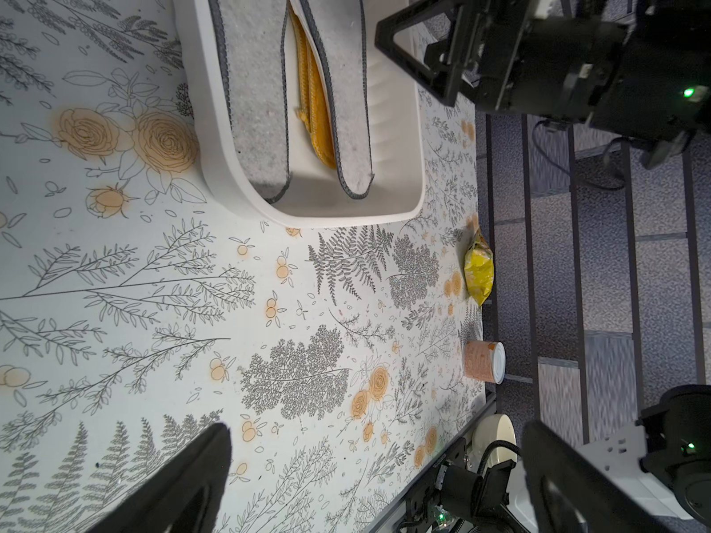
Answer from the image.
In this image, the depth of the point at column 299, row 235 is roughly 307 mm.
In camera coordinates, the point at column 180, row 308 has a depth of 225 mm.
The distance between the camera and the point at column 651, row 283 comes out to 538 mm.
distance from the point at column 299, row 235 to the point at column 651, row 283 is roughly 665 mm
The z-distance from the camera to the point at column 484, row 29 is 170 mm.
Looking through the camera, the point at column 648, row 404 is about 541 mm away.
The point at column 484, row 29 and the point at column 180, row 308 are 262 mm apart.
